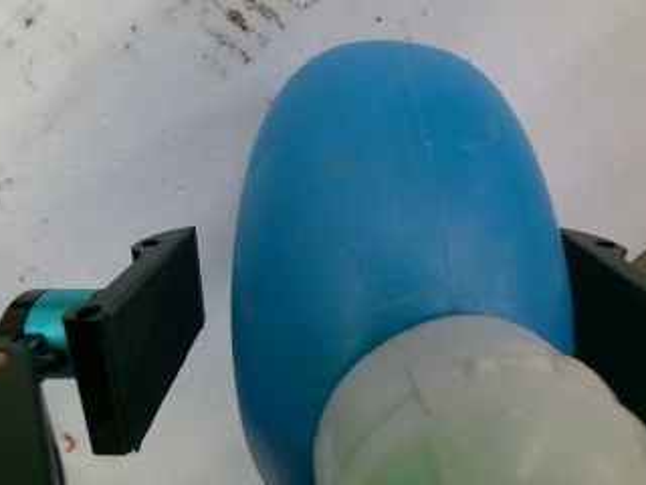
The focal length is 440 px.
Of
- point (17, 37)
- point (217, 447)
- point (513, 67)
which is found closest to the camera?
point (17, 37)

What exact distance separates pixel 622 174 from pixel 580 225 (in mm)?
36

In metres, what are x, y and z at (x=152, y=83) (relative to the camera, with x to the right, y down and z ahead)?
(-0.076, -0.071, 0.196)

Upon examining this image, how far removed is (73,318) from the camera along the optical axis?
0.069 m

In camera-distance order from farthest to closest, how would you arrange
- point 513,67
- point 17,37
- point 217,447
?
point 217,447 > point 513,67 > point 17,37

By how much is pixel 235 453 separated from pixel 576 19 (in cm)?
29.4

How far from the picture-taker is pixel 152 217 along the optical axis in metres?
0.211

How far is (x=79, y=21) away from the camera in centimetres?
18.7

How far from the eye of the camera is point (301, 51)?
201mm

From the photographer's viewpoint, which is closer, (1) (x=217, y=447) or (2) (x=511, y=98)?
(2) (x=511, y=98)

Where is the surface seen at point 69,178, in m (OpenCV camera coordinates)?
(-0.116, -0.029, 0.202)

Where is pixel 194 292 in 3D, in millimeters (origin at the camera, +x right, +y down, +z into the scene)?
(-32, 12, 111)

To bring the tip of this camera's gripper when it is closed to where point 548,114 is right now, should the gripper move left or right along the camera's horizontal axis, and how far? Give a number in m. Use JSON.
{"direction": "right", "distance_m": 0.106}

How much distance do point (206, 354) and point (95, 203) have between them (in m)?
0.093

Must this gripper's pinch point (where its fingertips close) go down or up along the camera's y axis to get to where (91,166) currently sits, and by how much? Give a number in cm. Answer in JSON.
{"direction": "up", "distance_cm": 4.2}

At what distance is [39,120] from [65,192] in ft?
0.108

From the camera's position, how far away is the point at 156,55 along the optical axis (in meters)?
0.194

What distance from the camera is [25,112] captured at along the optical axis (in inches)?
7.58

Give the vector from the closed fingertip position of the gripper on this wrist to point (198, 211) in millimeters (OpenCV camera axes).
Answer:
(-72, -23, 100)

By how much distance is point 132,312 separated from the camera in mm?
76

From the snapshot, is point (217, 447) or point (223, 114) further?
point (217, 447)

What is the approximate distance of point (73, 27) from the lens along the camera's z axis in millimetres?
187

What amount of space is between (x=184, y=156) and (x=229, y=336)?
9.4cm

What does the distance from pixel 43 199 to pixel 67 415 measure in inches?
4.50

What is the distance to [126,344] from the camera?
7.4 centimetres

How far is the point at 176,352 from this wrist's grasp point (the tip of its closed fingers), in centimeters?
5.0

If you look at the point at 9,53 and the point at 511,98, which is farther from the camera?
the point at 511,98
